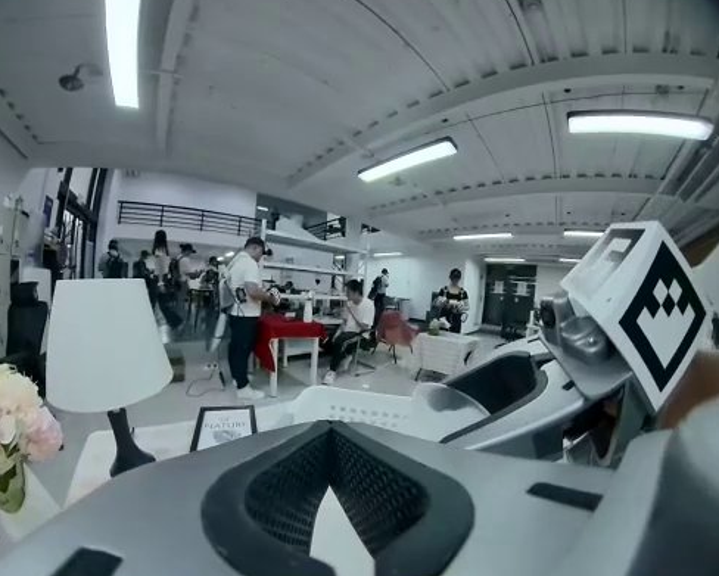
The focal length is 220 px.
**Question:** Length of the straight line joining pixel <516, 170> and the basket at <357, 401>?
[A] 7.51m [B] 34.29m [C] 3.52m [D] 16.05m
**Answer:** [C]

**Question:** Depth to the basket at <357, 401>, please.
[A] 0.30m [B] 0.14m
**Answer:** [A]

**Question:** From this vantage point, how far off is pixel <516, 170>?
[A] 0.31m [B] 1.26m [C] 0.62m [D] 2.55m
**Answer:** [D]

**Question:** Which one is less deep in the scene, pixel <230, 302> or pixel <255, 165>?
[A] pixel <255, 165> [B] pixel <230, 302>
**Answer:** [B]

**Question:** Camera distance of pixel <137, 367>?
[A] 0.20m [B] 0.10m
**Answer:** [A]

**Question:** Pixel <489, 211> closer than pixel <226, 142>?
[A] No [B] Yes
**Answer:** [A]

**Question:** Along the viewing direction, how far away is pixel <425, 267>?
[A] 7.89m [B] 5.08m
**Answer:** [B]

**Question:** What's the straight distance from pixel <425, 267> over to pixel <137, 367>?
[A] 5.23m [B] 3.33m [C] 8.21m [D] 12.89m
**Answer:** [A]

